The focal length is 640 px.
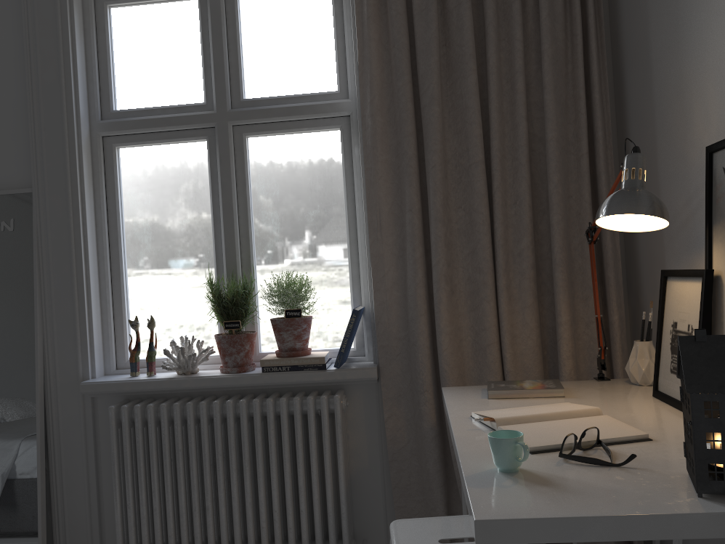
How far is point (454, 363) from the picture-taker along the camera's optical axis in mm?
2139

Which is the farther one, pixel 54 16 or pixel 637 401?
pixel 54 16

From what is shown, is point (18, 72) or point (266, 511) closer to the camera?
point (266, 511)

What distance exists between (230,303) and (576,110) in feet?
4.50

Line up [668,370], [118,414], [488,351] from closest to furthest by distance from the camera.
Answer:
1. [668,370]
2. [488,351]
3. [118,414]

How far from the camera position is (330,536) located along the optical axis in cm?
221

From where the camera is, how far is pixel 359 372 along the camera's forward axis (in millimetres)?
2246

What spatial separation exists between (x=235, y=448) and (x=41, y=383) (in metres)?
0.78

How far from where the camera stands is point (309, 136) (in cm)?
247

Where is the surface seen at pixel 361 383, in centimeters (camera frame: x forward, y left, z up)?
(230, 0, -40)

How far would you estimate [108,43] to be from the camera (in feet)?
8.26

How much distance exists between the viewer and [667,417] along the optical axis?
1467mm

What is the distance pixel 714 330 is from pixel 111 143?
7.08 feet

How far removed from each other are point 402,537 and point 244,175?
149 cm

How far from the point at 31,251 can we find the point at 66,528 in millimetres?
1040

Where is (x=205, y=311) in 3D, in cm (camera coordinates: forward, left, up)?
(251, 61, -15)

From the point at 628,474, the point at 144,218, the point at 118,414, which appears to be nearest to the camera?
the point at 628,474

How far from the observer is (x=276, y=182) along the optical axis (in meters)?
2.49

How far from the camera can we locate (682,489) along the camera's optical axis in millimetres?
1015

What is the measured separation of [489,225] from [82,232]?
1.50 meters

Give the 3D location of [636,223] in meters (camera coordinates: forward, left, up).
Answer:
(1.62, -0.69, 0.12)

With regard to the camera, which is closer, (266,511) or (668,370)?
(668,370)

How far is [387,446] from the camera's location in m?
2.26
